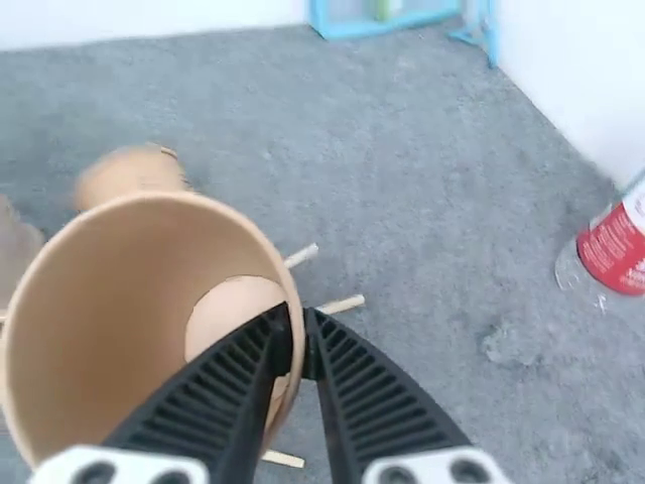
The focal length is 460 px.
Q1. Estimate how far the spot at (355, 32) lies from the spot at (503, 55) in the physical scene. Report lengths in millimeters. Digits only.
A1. 162

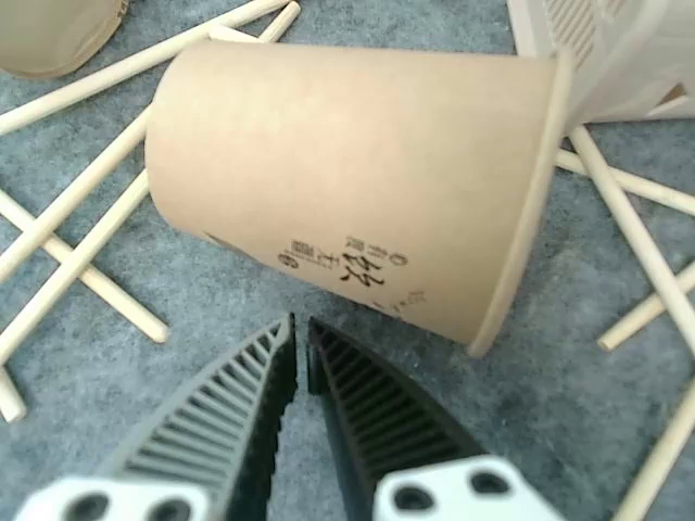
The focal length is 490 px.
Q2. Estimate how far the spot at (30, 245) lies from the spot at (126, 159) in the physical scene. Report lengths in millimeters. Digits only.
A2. 38

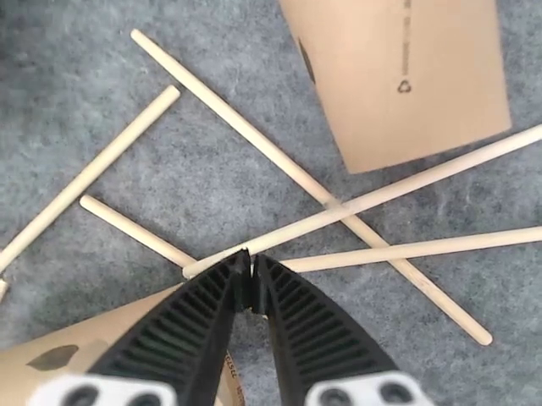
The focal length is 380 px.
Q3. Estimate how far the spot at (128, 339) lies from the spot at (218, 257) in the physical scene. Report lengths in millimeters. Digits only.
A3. 72

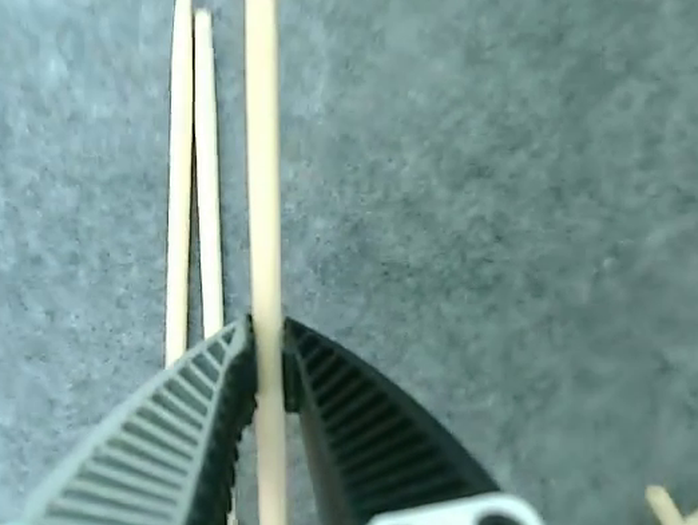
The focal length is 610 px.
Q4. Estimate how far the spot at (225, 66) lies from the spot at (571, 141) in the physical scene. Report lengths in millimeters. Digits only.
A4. 104

